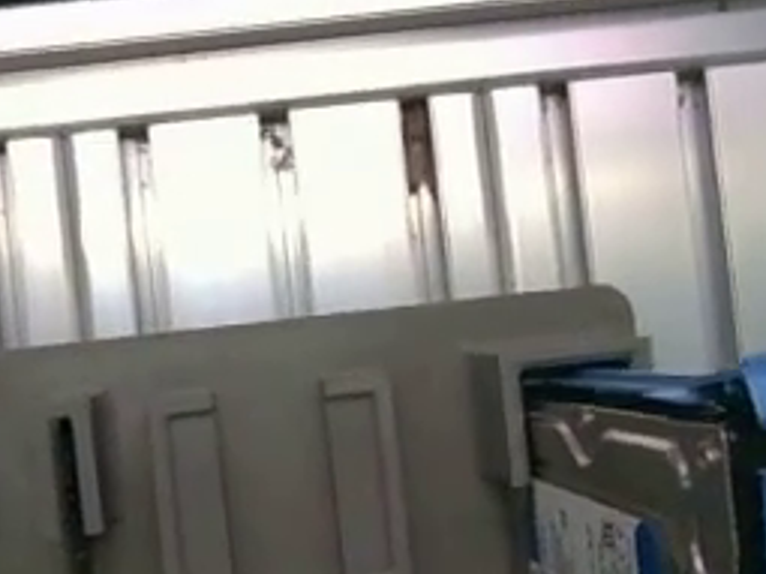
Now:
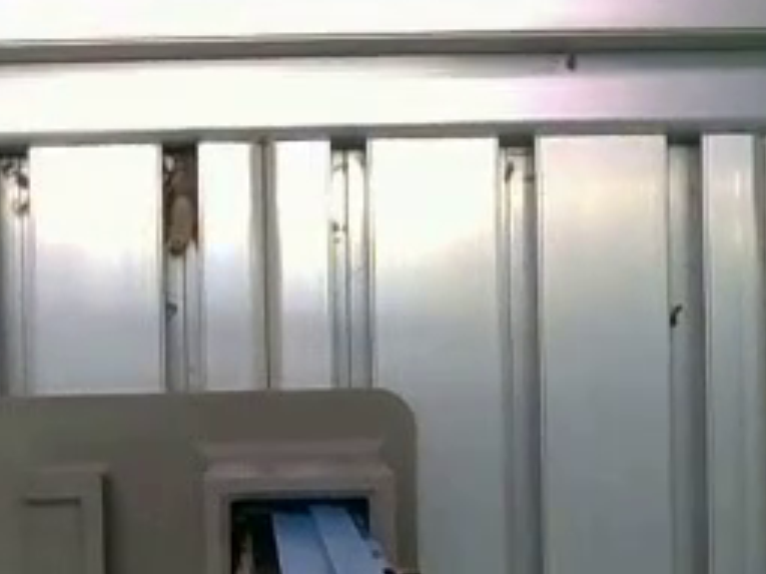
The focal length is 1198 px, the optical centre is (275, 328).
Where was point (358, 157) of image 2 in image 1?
[559, 98]
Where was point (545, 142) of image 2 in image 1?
[713, 73]
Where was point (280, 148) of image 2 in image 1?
[496, 95]
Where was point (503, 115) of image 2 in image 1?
[677, 53]
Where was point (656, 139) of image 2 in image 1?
out of view
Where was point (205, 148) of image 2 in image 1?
[435, 100]
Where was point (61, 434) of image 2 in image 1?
[345, 344]
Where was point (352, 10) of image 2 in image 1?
out of view
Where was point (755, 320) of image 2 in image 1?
out of view
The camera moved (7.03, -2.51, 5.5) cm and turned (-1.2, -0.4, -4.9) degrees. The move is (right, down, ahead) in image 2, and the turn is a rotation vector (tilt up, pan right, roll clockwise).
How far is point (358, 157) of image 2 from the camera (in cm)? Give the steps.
Same point in image 1: (559, 98)
Lens distortion: small
With the camera's turn undone = (559, 98) rotated by (1.2, 0.4, 4.9) degrees = (589, 97)
Disparity in x = 589 - 358 = 231 px
Pixels from centre = 589 - 275 = 314 px
Depth = (focal length · move right - pixels from centre · move ahead) / disparity = (1198 · 7.03 - 314 · 5.5) / 231 = (8421.94 - 1727) / 231 = 6694.94 / 231 = 29.0 cm
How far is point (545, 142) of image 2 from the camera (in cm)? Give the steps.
Same point in image 1: (713, 73)
Lens distortion: small
With the camera's turn undone = (713, 73) rotated by (1.2, 0.4, 4.9) degrees = (746, 85)
Disparity in x = 746 - 545 = 201 px
Pixels from centre = 746 - 275 = 471 px
Depth = (focal length · move right - pixels from centre · move ahead) / disparity = (1198 · 7.03 - 471 · 5.5) / 201 = (8421.94 - 2590.5) / 201 = 5831.44 / 201 = 29.0 cm
